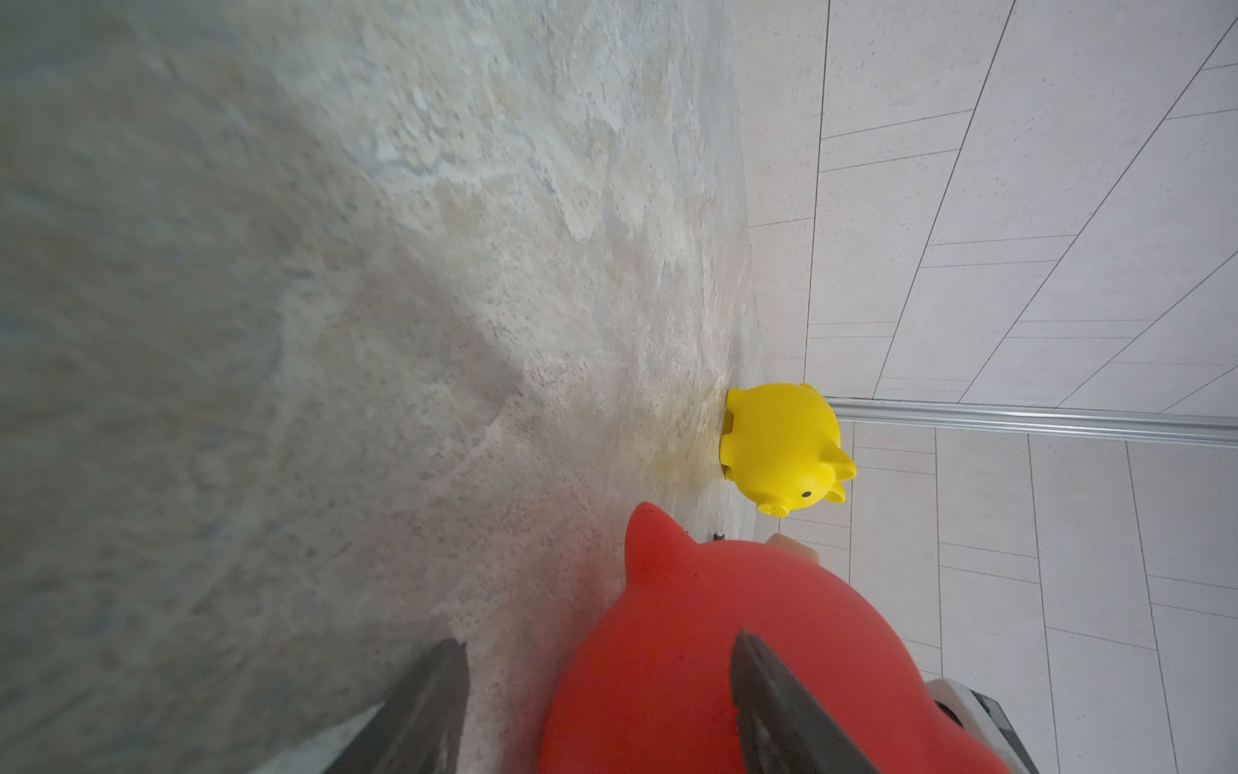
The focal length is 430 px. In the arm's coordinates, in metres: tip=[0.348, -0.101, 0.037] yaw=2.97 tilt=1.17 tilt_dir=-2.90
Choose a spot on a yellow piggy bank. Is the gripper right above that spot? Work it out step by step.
Yellow piggy bank: pixel (784, 460)
Spot straight below the gripper: (497, 621)
Offset right in the image ~ 0.316 m
Offset up in the image ~ -0.017 m, after correcting for the viewing angle (in raw pixels, the point is above the landing spot)
Image right, in the arm's axes = (cos(yaw), sin(yaw)) = (cos(2.97), sin(2.97)) = (-0.985, 0.171)
Image up, in the arm's axes = (-sin(yaw), cos(yaw)) = (-0.171, -0.985)
Move = offset right * image right + offset up * image up = 0.316 * (-0.985, 0.171) + (-0.017) * (-0.171, -0.985) = (-0.308, 0.071) m
Goal = tip + move = (0.348, -0.101) + (-0.308, 0.071) = (0.040, -0.030) m
Distance to move = sqrt((-0.308)**2 + 0.071**2) = 0.316 m
Lined up (within 0.02 m)? 0.316 >= 0.02, so no
